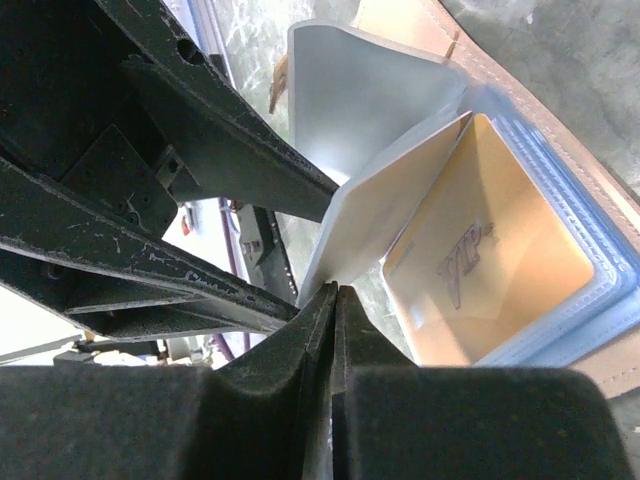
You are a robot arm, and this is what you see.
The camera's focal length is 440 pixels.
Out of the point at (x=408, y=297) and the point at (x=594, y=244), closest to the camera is the point at (x=594, y=244).
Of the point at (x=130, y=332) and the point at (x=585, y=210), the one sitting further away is the point at (x=130, y=332).
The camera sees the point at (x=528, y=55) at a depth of 4.4 inches.
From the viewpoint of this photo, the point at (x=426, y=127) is 5.0 inches away.
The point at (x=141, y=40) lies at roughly 5.1 inches from the camera.
